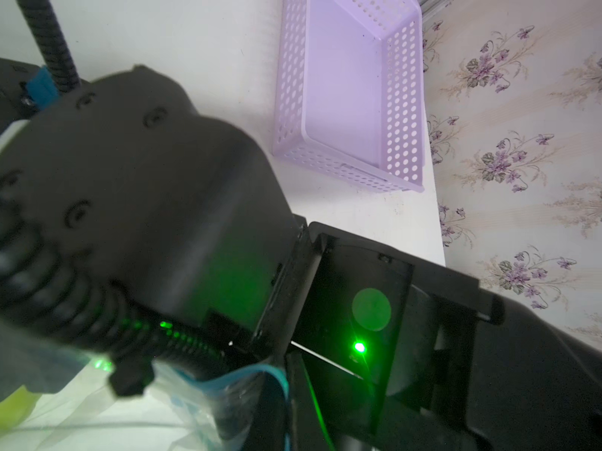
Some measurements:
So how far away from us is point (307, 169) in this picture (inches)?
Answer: 15.1 inches
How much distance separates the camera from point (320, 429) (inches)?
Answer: 2.4 inches
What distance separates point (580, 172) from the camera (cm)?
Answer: 50.0 centimeters
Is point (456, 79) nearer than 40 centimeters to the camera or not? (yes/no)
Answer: No
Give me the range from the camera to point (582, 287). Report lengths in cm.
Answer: 51.2 centimeters
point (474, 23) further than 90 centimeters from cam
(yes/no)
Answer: No
